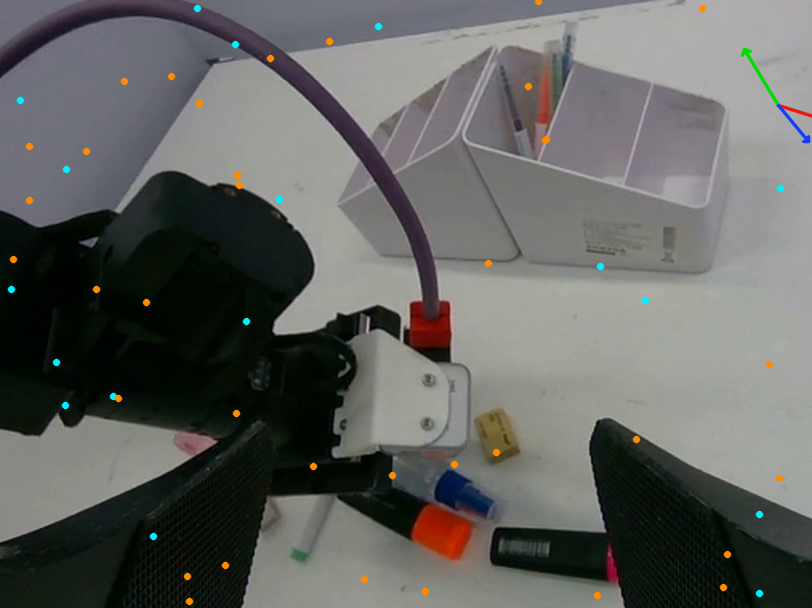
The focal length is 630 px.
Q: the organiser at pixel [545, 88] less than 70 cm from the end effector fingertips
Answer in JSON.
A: {"answer": true}
